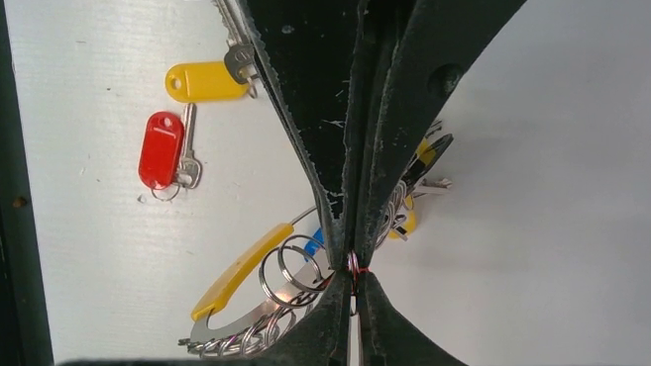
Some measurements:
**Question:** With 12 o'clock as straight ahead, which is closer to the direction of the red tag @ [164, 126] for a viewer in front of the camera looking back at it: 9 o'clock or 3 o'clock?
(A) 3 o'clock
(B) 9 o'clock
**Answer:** (A) 3 o'clock

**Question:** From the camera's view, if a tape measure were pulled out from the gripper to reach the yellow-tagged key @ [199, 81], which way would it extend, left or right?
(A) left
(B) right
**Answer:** (A) left

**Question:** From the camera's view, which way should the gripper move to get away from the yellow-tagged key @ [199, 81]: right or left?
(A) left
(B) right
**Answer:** (B) right

